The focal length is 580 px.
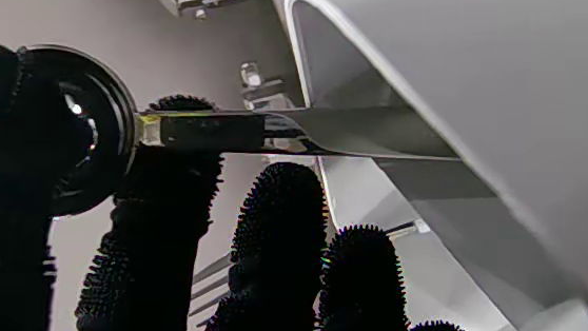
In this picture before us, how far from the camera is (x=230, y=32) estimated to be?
0.517 m

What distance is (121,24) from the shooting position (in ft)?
1.676

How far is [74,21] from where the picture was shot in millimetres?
508

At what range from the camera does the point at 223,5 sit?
0.525 metres
